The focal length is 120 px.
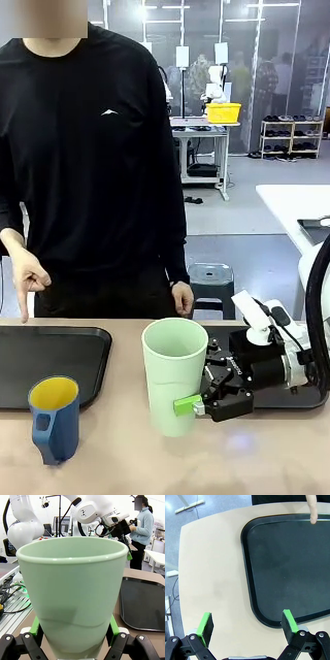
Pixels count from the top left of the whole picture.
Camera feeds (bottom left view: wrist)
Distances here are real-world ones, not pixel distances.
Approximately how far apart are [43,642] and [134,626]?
0.26m

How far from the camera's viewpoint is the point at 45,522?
12.161ft

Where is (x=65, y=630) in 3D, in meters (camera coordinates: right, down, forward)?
(-0.012, 0.037, 0.081)

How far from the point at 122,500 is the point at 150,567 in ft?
7.63

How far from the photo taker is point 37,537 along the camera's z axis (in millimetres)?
619

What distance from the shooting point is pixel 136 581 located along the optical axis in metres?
0.59

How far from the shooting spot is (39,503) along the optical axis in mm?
3150

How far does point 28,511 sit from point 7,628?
0.57 m

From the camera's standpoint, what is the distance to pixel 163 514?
11.337ft

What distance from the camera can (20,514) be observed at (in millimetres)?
521

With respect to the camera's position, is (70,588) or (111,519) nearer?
(70,588)

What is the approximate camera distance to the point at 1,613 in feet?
1.56

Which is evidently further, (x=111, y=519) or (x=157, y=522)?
(x=157, y=522)

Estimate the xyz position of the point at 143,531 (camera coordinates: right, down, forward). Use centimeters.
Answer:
(88.9, -65.9, 156.9)

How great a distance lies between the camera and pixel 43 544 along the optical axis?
0.359ft

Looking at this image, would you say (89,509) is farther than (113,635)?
Yes

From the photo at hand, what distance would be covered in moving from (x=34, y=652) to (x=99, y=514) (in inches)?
20.27
